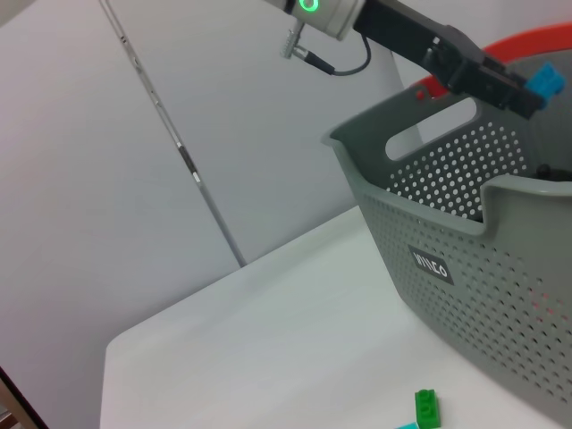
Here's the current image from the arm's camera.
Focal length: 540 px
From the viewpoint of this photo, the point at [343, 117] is 82.1 cm away.
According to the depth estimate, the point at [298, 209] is 84.5 cm from the camera.
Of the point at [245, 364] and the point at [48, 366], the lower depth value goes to the point at [245, 364].
